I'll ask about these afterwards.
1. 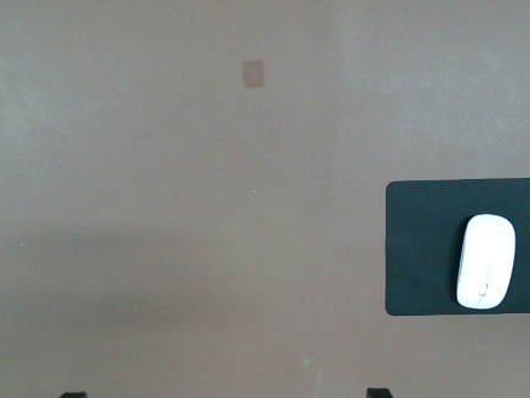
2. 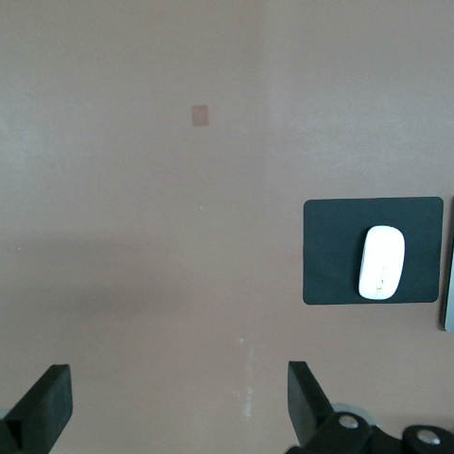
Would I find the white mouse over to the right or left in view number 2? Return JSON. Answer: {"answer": "right"}
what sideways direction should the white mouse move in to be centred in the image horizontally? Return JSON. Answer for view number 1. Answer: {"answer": "left"}
